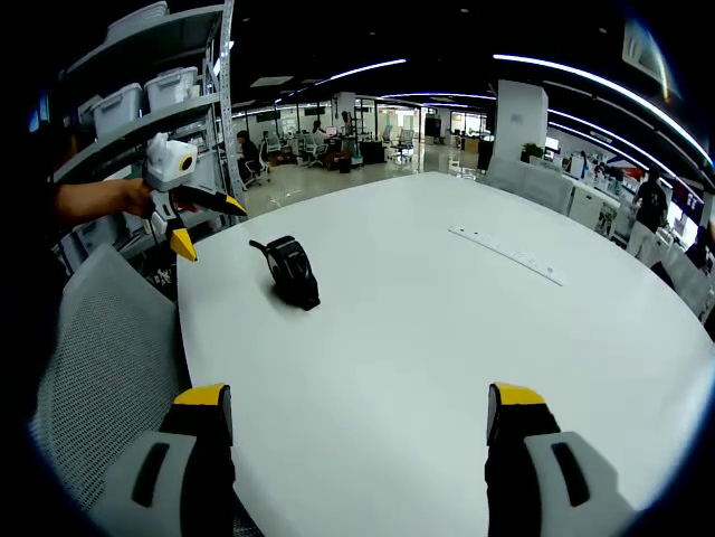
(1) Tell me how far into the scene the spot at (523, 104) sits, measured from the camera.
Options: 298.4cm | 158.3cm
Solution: 298.4cm
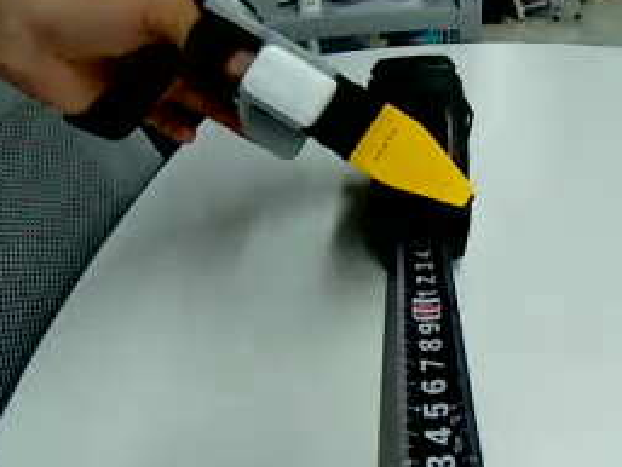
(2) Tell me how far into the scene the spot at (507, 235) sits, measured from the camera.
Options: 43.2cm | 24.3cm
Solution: 24.3cm
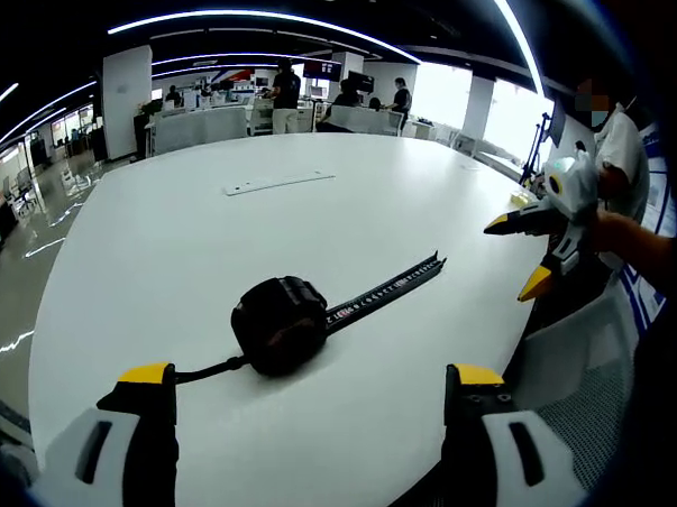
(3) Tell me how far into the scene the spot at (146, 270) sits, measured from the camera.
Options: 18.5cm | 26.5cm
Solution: 26.5cm
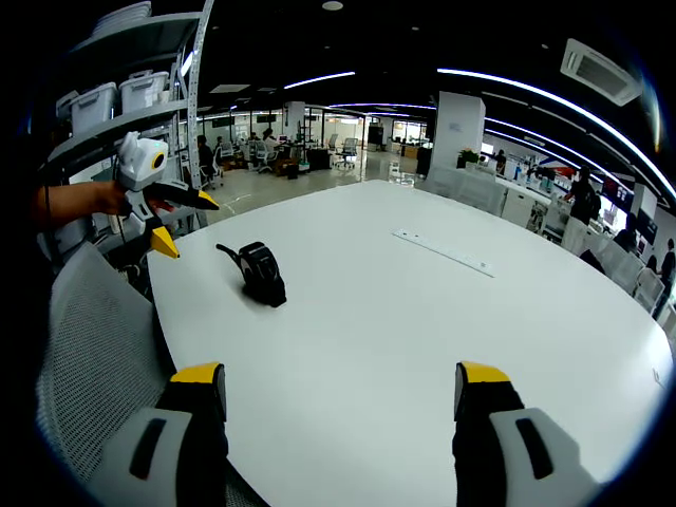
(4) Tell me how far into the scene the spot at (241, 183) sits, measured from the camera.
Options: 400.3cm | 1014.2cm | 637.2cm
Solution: 400.3cm
